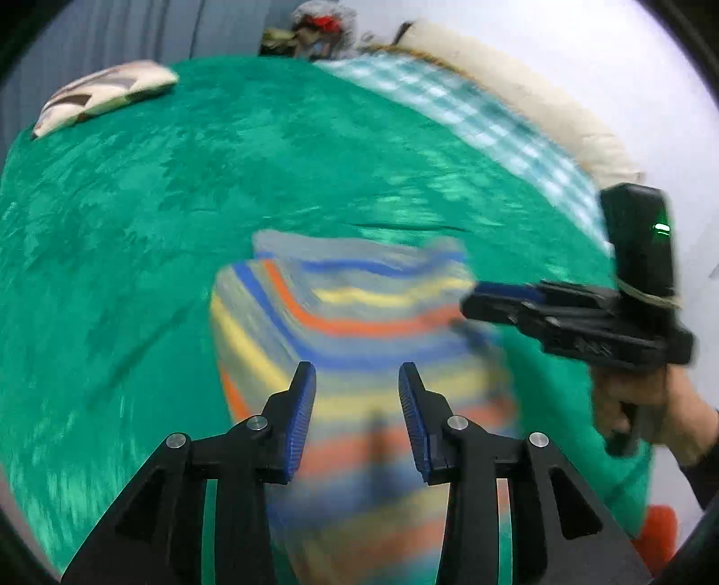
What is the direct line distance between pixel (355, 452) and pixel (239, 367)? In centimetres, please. 8.8 cm.
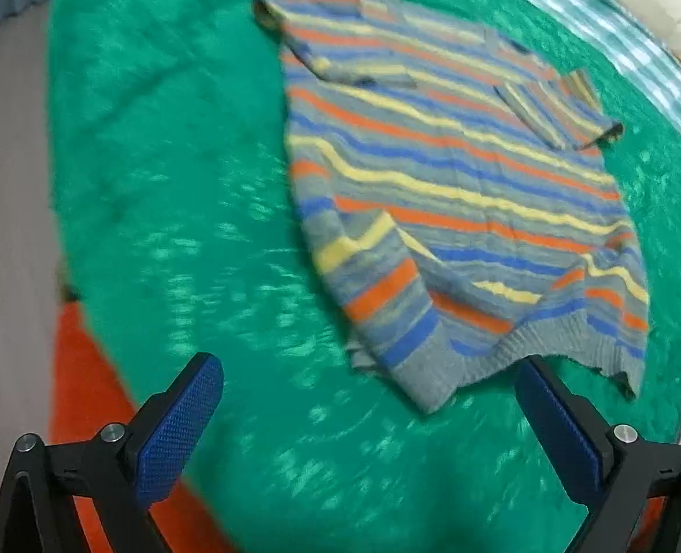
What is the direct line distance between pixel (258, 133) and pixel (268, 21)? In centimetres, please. 17.1 cm.
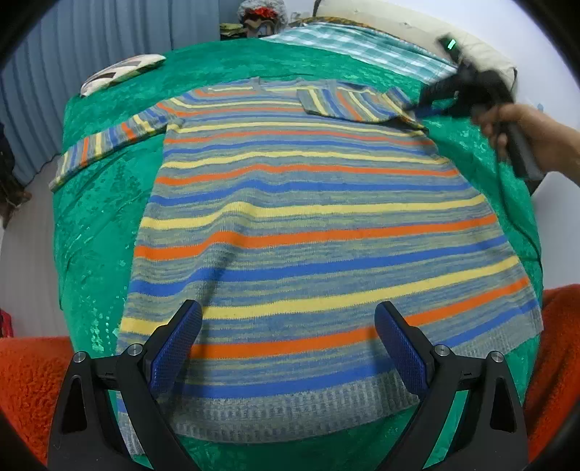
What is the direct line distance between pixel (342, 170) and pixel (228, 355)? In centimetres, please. 19.0 cm.
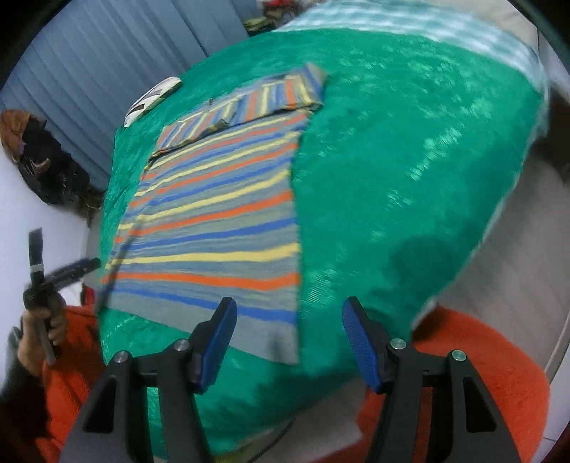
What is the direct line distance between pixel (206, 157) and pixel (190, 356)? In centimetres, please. 33.6 cm.
